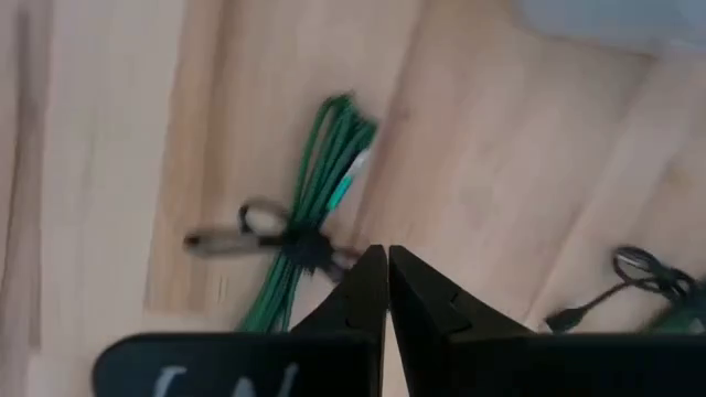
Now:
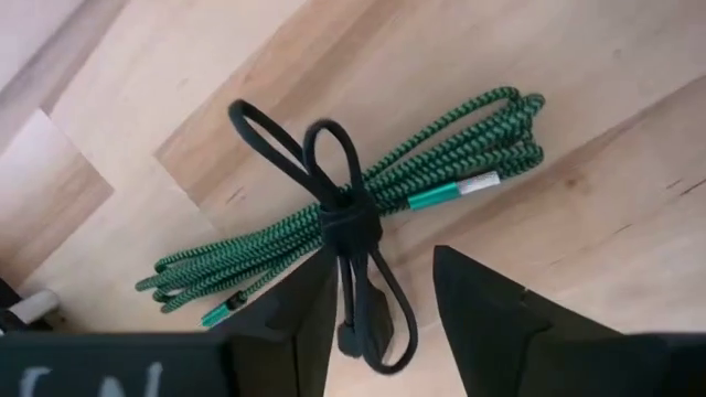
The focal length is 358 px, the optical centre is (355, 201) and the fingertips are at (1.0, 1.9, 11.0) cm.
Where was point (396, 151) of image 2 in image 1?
[300, 177]
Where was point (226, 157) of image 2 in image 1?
[195, 266]
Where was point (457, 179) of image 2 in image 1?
[346, 169]
